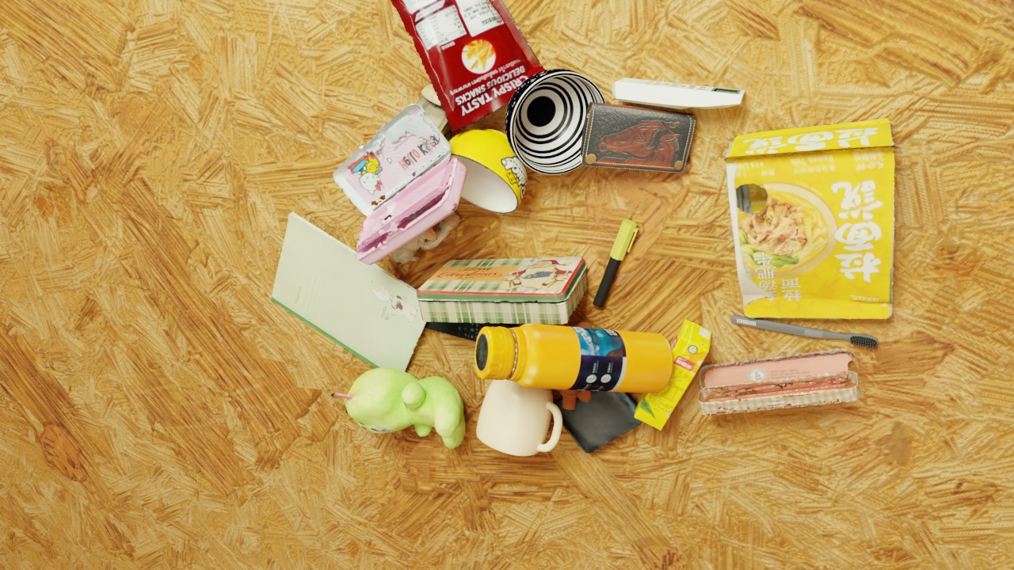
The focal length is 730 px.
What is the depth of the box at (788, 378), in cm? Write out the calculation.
Edges: (698, 393), (858, 374)
Physical size ≈ 19.4 cm
Apparent size = √((858 - 698)² + (393 - 374)²) = 161 px
Distance = focal length × physical size / apparent size = 730 × 19.4 / 161 = 88.0 cm
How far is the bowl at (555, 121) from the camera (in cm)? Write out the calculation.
Edges: (555, 69), (555, 174)
Physical size ≈ 12.5 cm
Apparent size = 174 - 69 = 105 px
Distance = focal length × physical size / apparent size = 730 × 12.5 / 105 = 86.9 cm
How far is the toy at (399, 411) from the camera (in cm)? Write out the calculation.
Edges: (333, 395), (465, 423)
Physical size ≈ 20.0 cm
Apparent size = √((465 - 333)² + (423 - 395)²) = 135 px
Distance = focal length × physical size / apparent size = 730 × 20.0 / 135 = 108.1 cm
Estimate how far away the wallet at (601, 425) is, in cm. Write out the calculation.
Edges: (570, 434), (632, 399)
Physical size ≈ 10.0 cm
Apparent size = √((632 - 570)² + (434 - 399)²) = 71 px
Distance = focal length × physical size / apparent size = 730 × 10.0 / 71 = 102.8 cm
